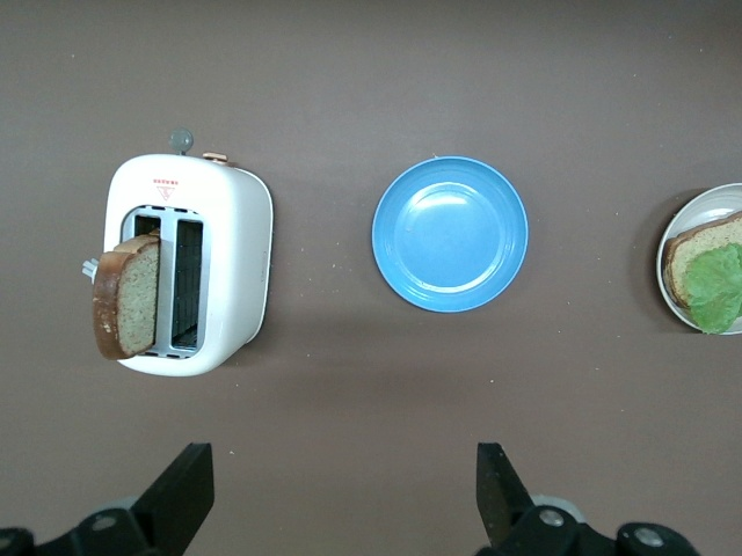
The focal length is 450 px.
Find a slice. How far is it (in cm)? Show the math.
Pixel: (124, 286)
Edges: (122, 358), (127, 241)
Apparent span = sqrt((127 - 122)**2 + (358 - 241)**2) = 117 px
Physical span ~ 10.3 cm
Distance = focal length * physical span / apparent span = 450 * 10.3 / 117 = 39.6 cm
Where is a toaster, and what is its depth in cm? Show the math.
Pixel: (210, 207)
Edges: (178, 375), (193, 157)
Apparent span = sqrt((193 - 178)**2 + (375 - 157)**2) = 219 px
Physical span ~ 21.7 cm
Distance = focal length * physical span / apparent span = 450 * 21.7 / 219 = 44.6 cm
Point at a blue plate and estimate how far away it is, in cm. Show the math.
Pixel: (449, 236)
Edges: (372, 234), (528, 234)
Apparent span = 528 - 372 = 156 px
Physical span ~ 19.8 cm
Distance = focal length * physical span / apparent span = 450 * 19.8 / 156 = 57.1 cm
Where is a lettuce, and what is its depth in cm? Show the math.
Pixel: (714, 271)
Edges: (713, 249), (713, 333)
Apparent span = 333 - 249 = 84 px
Physical span ~ 10.7 cm
Distance = focal length * physical span / apparent span = 450 * 10.7 / 84 = 57.3 cm
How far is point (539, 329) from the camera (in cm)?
61.4
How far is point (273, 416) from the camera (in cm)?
62.9
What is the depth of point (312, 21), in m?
0.557
